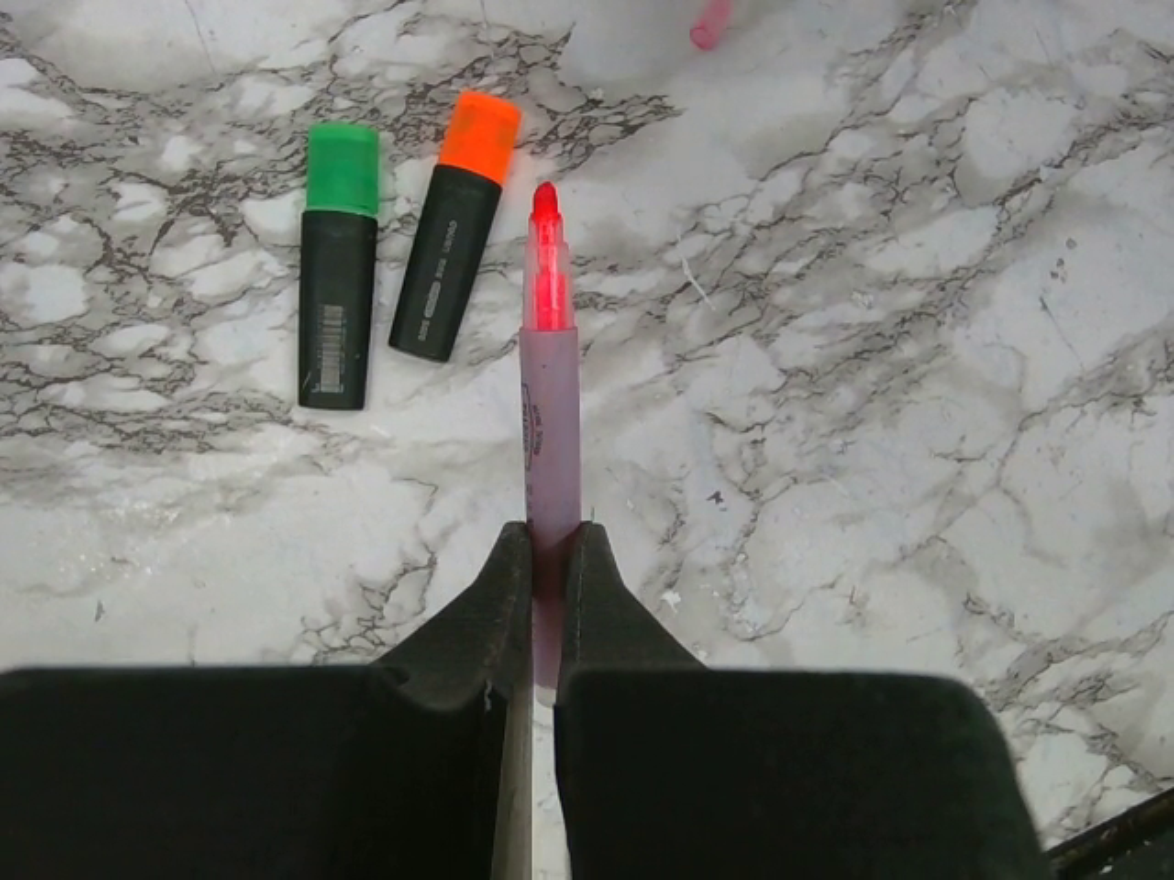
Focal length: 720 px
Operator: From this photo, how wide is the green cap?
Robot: About 2.5cm across.
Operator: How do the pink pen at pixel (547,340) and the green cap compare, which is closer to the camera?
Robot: The pink pen is closer to the camera.
